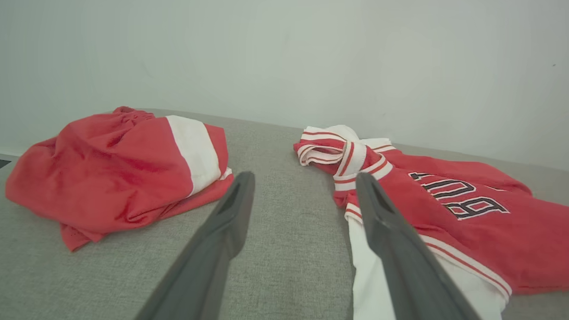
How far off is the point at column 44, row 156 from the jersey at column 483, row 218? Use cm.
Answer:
45.2
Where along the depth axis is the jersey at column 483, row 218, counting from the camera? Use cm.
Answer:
24.9
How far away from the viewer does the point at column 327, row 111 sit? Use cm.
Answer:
65.3
